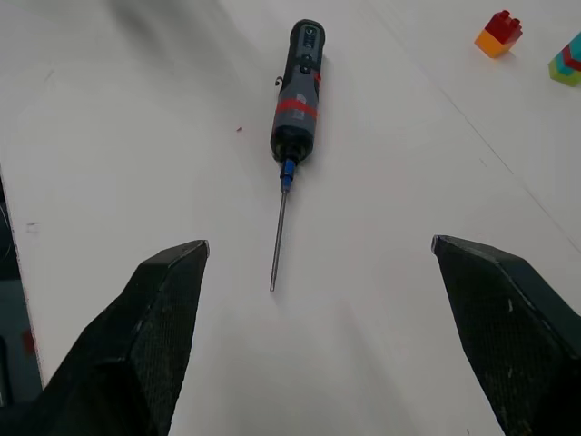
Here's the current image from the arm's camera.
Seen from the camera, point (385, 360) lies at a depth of 8.5 in.
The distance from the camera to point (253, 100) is 11.7 in.
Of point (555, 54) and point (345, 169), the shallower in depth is point (345, 169).
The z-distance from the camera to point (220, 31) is 12.8 in.
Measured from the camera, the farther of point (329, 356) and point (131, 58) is point (131, 58).
